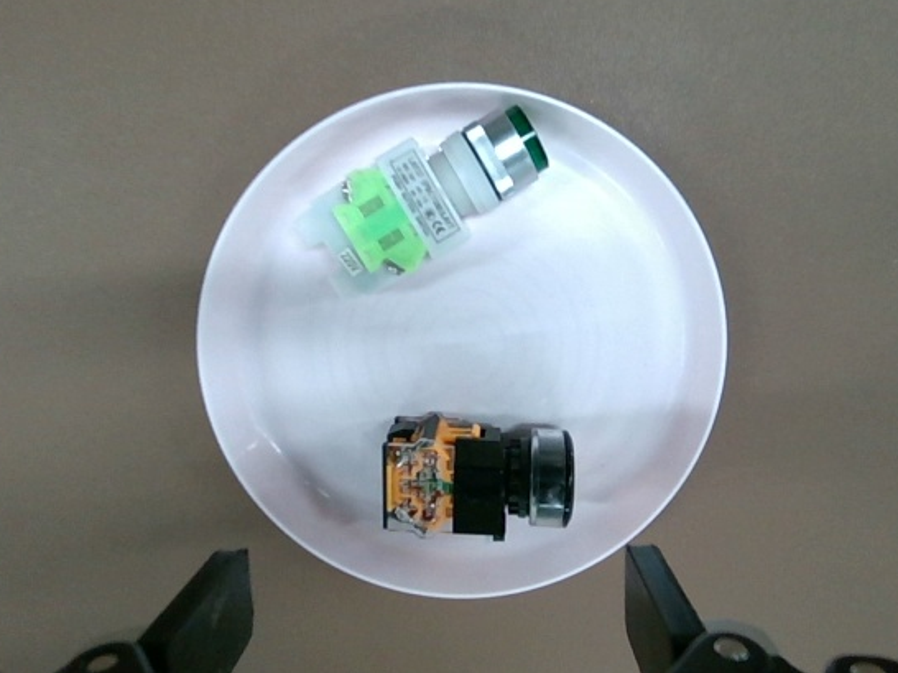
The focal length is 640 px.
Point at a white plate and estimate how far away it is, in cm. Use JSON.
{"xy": [576, 315], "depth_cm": 23.7}
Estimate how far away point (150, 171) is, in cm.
22.7
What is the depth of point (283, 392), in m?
0.241
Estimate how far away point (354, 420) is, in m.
0.245
